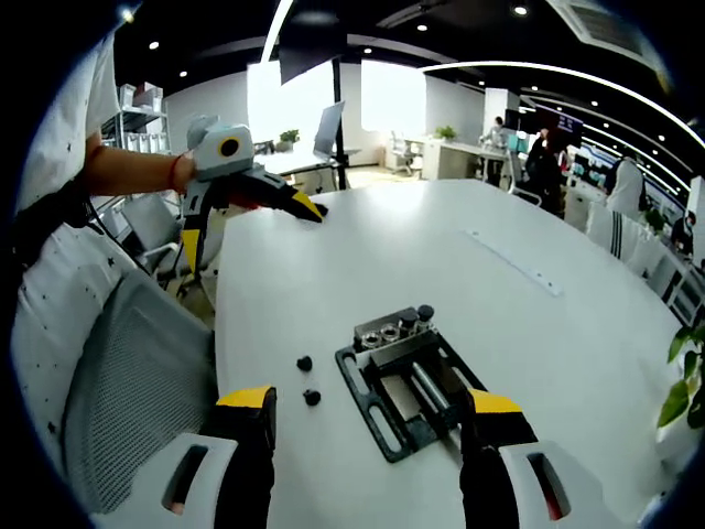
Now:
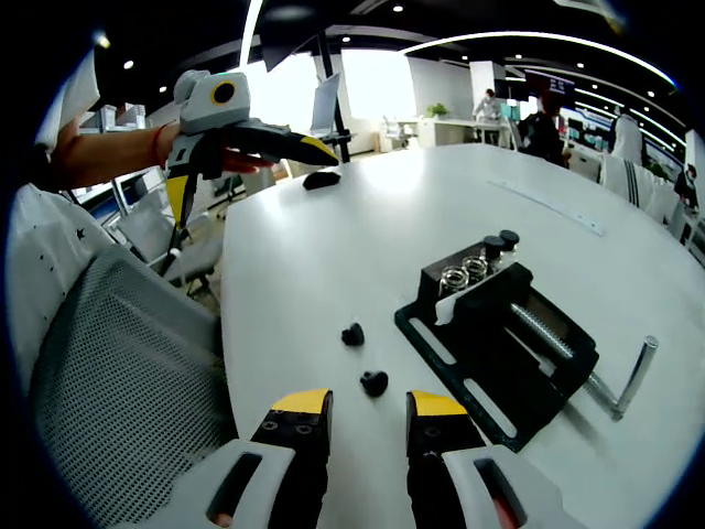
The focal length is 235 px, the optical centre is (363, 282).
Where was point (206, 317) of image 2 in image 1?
[204, 331]
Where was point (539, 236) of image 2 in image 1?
[484, 295]
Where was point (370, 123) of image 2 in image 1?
[379, 137]
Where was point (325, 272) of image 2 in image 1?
[296, 309]
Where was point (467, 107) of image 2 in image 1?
[476, 132]
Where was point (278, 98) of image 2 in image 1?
[292, 101]
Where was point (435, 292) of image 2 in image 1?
[359, 345]
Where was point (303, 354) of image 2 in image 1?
[270, 370]
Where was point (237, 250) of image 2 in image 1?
[231, 272]
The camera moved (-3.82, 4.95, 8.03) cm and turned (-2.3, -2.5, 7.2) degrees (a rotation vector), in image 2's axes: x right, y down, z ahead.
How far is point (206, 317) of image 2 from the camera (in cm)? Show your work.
Same point in image 1: (204, 331)
Lens distortion: too large to triangulate
Estimated depth ~ 22.6 cm
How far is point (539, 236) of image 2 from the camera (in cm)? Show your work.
Same point in image 1: (484, 295)
Lens distortion: too large to triangulate
Estimated depth ~ 27.1 cm
